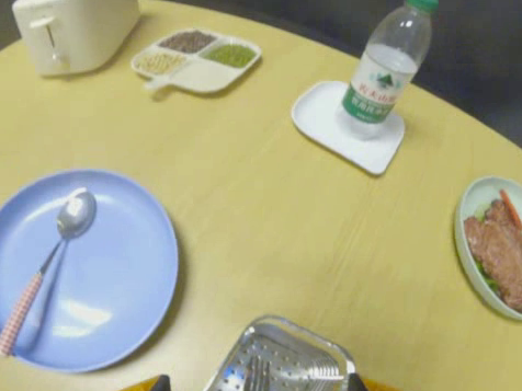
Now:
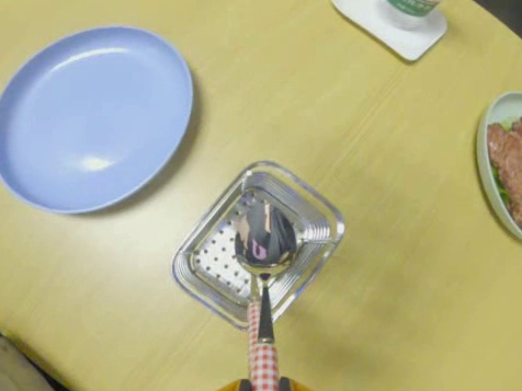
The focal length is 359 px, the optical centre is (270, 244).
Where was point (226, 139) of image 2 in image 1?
[217, 287]
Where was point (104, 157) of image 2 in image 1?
[95, 314]
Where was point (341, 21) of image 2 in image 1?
[306, 143]
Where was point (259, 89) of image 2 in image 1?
[239, 230]
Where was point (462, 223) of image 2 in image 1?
[459, 325]
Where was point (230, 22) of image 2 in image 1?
[199, 160]
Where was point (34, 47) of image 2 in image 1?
[6, 188]
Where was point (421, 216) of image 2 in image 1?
[420, 328]
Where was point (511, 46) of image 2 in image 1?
[465, 130]
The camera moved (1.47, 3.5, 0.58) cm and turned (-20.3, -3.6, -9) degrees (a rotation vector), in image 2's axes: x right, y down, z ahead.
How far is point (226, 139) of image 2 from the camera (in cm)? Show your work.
In image 1: (217, 287)
Lens distortion: too large to triangulate
Estimated depth ≈ 32.6 cm
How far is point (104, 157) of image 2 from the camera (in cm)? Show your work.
In image 1: (95, 314)
Lens distortion: too large to triangulate
Estimated depth ≈ 31.0 cm
